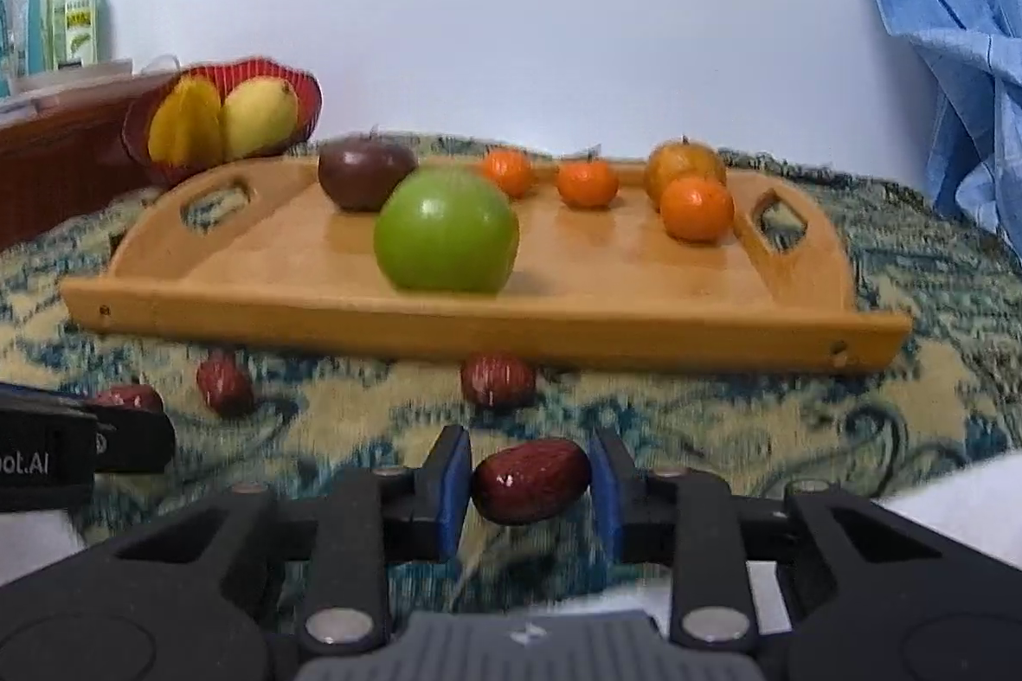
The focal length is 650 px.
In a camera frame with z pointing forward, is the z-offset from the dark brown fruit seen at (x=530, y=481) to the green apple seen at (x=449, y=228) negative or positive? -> Positive.
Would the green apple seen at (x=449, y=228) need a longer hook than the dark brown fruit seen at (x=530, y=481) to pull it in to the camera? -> Yes.
